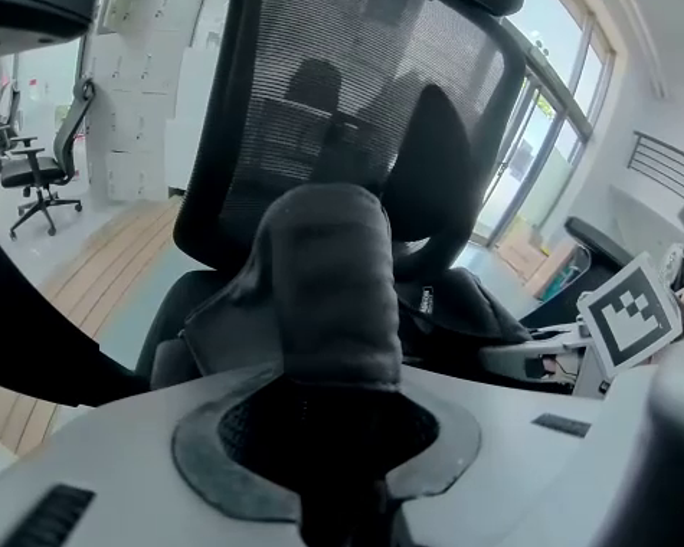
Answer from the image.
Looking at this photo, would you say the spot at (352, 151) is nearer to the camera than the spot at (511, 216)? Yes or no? Yes.
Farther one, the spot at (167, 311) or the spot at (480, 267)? The spot at (480, 267).
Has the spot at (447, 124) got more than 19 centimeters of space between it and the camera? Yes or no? Yes.
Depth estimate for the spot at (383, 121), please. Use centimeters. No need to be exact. About 25 centimeters.
